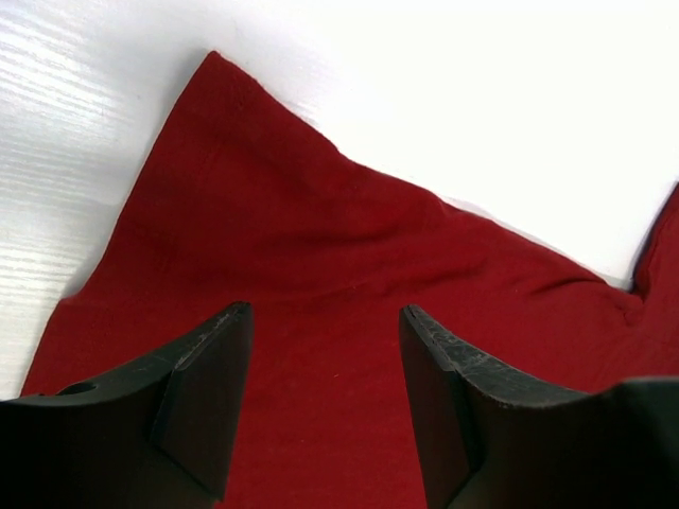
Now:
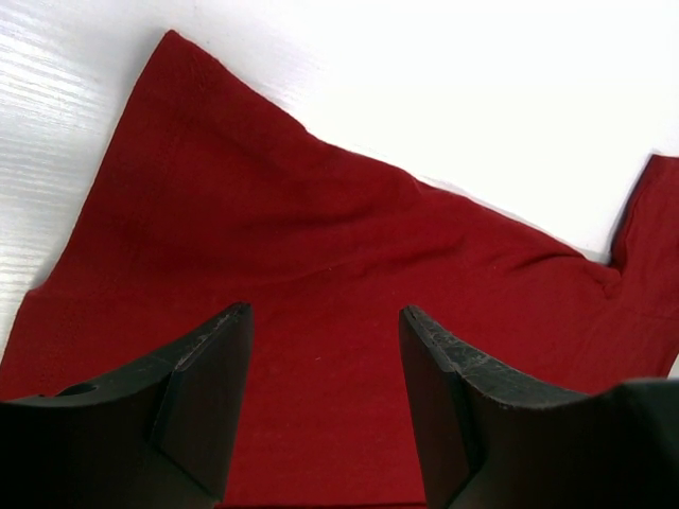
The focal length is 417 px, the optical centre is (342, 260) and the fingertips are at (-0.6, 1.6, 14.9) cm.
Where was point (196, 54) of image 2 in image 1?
[236, 74]
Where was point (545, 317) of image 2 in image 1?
[565, 342]
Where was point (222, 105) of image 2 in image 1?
[258, 124]
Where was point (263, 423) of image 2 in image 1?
[278, 439]
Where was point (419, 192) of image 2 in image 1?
[444, 214]
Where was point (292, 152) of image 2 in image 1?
[322, 171]
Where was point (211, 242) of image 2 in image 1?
[239, 257]
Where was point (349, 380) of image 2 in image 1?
[366, 398]
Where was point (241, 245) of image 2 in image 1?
[268, 261]
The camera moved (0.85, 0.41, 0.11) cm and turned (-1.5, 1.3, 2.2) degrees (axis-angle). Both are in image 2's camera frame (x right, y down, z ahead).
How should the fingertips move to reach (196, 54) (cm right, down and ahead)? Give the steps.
Match in image 1: (236, 74)
Lens distortion: small
With the camera's turn undone = (236, 74) rotated by (1.5, -1.3, -2.2) degrees = (217, 64)
Shift in x = 217 - 196 = 21 px
Pixels from centre = 217 - 342 = -125 px
Depth = (focal length * move right - pixels from centre * move ahead) / shift = (417 * 0.85 - (-125) * 0.11) / 21 = (354.45 - (-13.75)) / 21 = 368.2 / 21 = 17.5 cm
Right of the camera ~ -6.2 cm
Down from the camera ~ -8.8 cm
From the fingertips = (right, down, depth) - fingertips = (-6.2, -8.8, 17.5) - (-0.6, 1.6, 14.9) = (-5.6, -10.4, 2.6) cm
Between the fingers? no
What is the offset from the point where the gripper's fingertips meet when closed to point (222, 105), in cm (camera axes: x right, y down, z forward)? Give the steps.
Match in image 1: (258, 124)
Lens distortion: small
With the camera's turn undone = (258, 124) rotated by (1.5, -1.3, -2.2) degrees = (242, 115)
Shift in x = 242 - 222 = 20 px
Pixels from centre = 242 - 342 = -100 px
Depth = (focal length * move right - pixels from centre * move ahead) / shift = (417 * 0.85 - (-100) * 0.11) / 20 = (354.45 - (-11)) / 20 = 365.45 / 20 = 18.3 cm
Right of the camera = (x - centre x) * depth / focal length = (222 - 342) * 18.3 / 417 = -5.3 cm
Down from the camera = (y - centre y) * depth / focal length = (105 - 260) * 18.3 / 417 = -6.8 cm
From the fingertips = (right, down, depth) - fingertips = (-5.3, -6.8, 18.3) - (-0.6, 1.6, 14.9) = (-4.7, -8.4, 3.4) cm
Between the fingers? no
